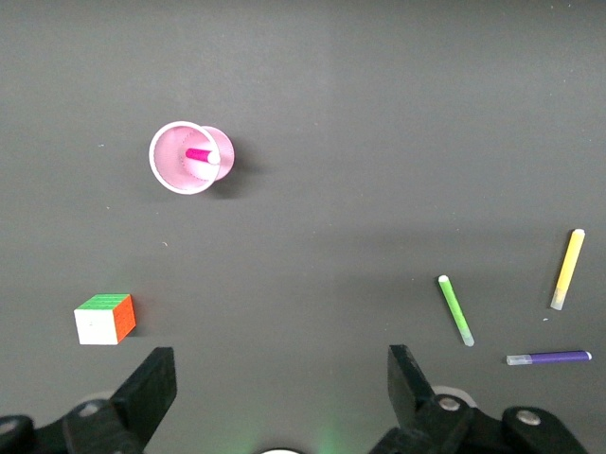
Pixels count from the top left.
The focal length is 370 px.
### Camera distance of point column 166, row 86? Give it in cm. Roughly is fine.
53cm

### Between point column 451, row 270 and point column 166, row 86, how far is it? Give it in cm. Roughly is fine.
51cm

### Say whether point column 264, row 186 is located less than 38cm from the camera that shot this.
No

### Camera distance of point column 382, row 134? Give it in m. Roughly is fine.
0.53m

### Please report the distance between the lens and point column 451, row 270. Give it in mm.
579mm

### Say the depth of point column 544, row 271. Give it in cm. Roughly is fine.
57cm

